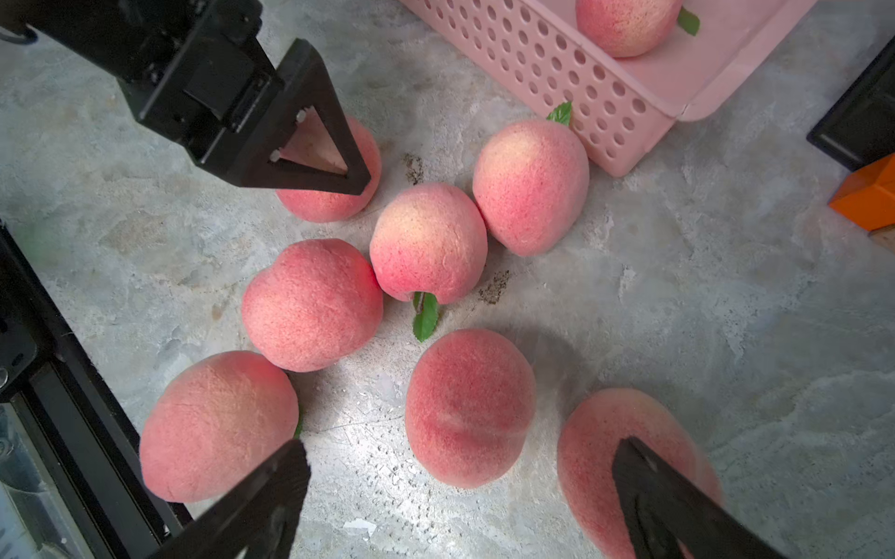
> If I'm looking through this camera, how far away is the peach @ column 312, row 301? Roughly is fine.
7 in
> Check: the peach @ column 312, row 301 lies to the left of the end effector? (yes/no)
yes
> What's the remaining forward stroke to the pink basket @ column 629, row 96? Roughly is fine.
5 in
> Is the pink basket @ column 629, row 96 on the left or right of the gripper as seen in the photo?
right
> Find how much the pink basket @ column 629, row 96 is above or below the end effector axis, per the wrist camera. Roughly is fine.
up 4 in
